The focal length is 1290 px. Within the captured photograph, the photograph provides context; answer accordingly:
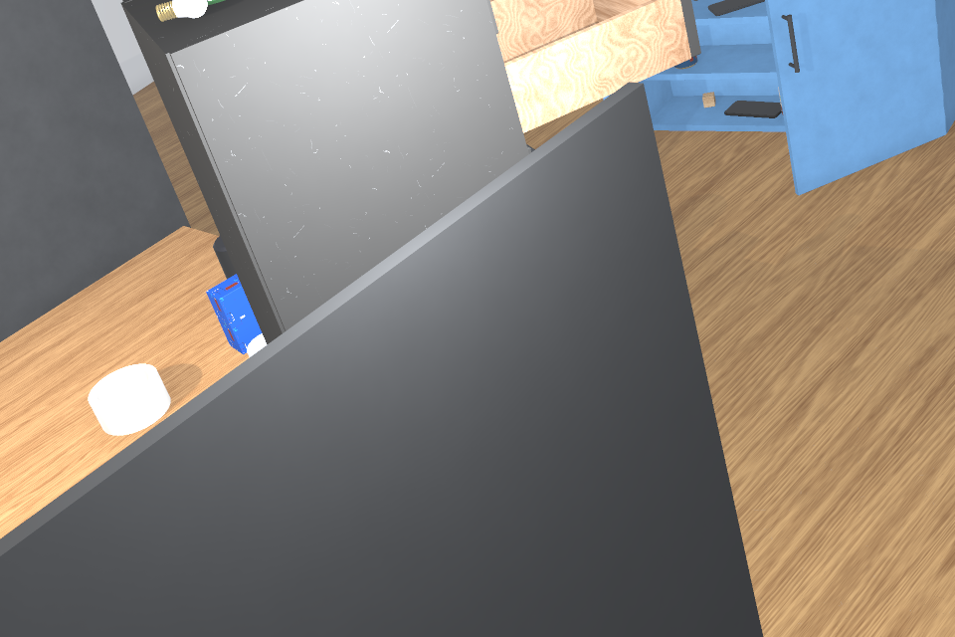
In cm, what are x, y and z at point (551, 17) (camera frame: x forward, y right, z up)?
(157.7, 9.0, 36.7)

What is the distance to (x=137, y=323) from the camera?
205.7 cm

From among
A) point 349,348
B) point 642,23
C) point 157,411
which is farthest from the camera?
point 157,411

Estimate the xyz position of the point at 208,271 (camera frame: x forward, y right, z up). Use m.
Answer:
(2.149, -0.447, 0.078)

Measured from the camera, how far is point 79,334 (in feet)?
6.825

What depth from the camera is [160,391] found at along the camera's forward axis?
1800 mm

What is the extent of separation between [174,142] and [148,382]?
2927mm

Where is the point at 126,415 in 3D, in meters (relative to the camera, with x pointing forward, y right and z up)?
(1.769, -0.479, -0.133)

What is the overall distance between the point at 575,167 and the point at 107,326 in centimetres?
104.4

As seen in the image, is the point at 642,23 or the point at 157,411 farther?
the point at 157,411

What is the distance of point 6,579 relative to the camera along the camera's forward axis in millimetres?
962

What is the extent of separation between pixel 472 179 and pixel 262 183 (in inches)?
8.85

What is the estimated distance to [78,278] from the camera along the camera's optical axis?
2209 mm

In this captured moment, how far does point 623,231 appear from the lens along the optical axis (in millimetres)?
1388

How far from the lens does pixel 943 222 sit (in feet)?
9.294

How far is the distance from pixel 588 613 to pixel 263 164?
636 millimetres

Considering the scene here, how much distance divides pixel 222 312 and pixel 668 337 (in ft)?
2.265

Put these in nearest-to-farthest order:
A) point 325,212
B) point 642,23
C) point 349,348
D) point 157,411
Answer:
point 349,348
point 325,212
point 642,23
point 157,411

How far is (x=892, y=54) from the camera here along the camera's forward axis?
2.998m

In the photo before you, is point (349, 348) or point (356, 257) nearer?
point (349, 348)

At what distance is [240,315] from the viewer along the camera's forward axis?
6.105ft

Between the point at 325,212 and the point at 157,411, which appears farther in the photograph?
the point at 157,411

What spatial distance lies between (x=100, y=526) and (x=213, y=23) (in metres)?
0.496
